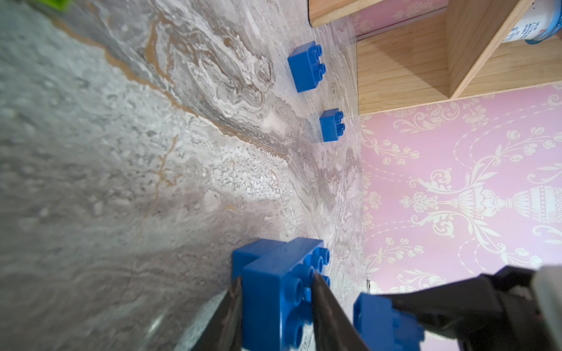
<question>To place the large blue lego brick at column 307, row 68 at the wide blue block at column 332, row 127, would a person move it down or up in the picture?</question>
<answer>Down</answer>
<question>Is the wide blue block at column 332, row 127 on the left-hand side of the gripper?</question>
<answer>Nope</answer>
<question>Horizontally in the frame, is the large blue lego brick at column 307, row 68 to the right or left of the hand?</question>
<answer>Right</answer>
